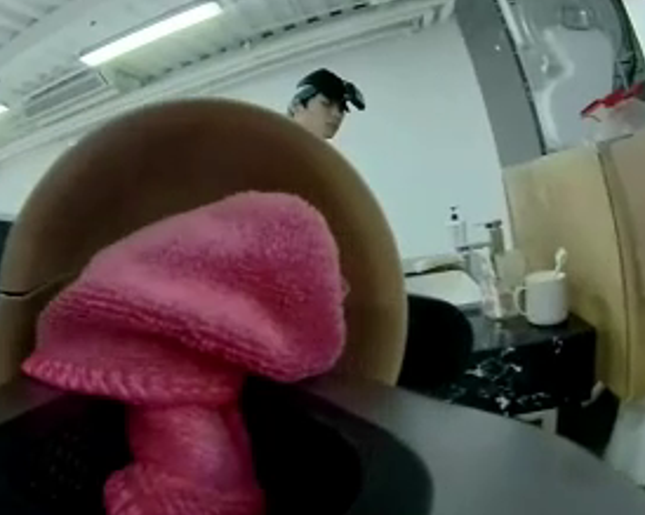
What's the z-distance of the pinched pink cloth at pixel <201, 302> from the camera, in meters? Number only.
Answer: 0.074
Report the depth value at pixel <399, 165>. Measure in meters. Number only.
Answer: 3.176
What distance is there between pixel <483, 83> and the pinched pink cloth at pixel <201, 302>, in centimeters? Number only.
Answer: 191.1
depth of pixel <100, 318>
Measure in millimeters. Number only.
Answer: 69
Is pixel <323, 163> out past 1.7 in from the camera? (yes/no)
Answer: Yes
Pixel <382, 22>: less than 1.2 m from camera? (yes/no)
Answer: No
